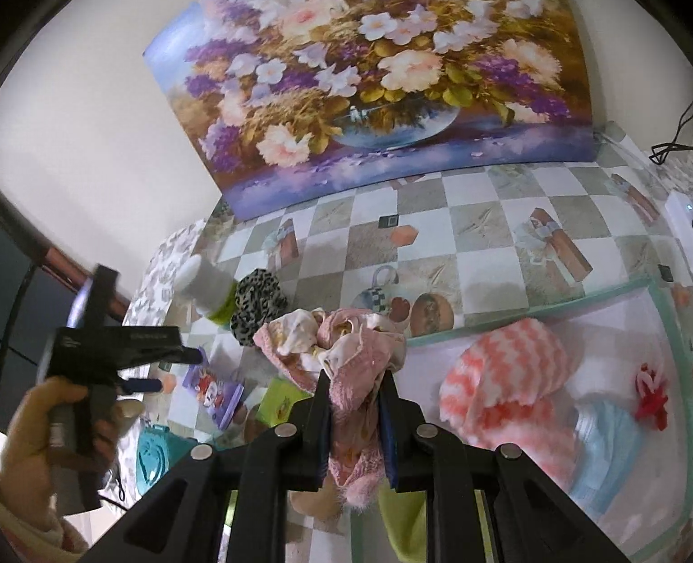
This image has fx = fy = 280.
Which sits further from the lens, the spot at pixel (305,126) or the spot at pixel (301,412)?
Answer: Ranking the spot at pixel (301,412) and the spot at pixel (305,126) by depth, the farther comes out as the spot at pixel (305,126).
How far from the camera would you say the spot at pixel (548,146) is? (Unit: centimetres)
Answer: Seen from the camera, the spot at pixel (548,146) lies at a depth of 26.3 centimeters.
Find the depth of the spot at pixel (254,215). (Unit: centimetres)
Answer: Relative to the camera, the spot at pixel (254,215) sits at a depth of 45.9 centimeters.
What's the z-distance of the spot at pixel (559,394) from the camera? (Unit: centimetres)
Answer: Along the camera's viewing axis, the spot at pixel (559,394) is 15.0 centimeters out.
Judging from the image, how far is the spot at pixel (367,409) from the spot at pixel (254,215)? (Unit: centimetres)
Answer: The segment joining the spot at pixel (367,409) and the spot at pixel (254,215) has a length of 43.2 centimeters.
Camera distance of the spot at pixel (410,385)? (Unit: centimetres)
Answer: From where the picture was taken, the spot at pixel (410,385) is about 20.8 centimeters away.
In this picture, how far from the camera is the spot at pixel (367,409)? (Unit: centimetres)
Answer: The depth of the spot at pixel (367,409) is 9.8 centimeters.
